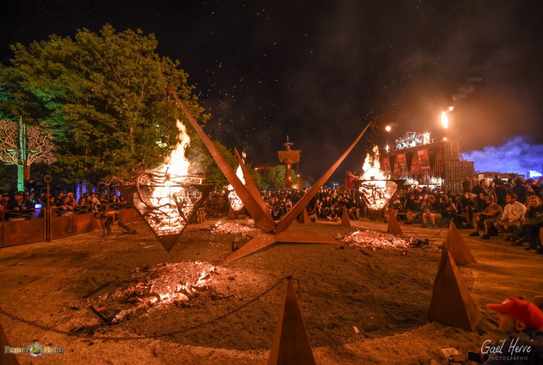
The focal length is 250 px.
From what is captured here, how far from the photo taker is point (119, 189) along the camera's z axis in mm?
4715

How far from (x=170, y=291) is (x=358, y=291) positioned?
3820mm

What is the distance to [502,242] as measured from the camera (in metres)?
8.86

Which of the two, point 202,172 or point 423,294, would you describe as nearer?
point 423,294

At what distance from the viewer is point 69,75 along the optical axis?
1290 centimetres

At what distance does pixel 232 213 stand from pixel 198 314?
38.7ft

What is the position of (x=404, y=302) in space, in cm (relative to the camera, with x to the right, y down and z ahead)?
(243, 219, 449)

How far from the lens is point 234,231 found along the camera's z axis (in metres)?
11.6

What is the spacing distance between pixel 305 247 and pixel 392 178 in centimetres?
359

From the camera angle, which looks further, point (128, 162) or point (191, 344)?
point (128, 162)

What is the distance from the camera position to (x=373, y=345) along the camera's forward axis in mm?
3281

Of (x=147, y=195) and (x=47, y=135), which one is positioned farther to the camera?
(x=47, y=135)

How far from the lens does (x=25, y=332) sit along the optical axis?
372 cm

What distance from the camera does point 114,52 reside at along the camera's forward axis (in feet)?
43.8

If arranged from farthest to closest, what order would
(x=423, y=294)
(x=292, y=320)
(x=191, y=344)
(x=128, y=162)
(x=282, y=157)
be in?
(x=282, y=157)
(x=128, y=162)
(x=423, y=294)
(x=191, y=344)
(x=292, y=320)

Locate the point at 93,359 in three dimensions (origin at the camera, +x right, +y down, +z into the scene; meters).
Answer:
(-2.25, 2.24, 3.11)

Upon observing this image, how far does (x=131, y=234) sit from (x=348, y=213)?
12469mm

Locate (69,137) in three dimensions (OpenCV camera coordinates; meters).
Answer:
(-11.72, -2.60, 14.30)

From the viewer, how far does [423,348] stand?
317 centimetres

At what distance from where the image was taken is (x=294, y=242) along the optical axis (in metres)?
7.70

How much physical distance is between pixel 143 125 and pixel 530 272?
17.3 meters

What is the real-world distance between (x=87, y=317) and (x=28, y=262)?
16.9ft

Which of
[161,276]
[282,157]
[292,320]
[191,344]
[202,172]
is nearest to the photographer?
[292,320]
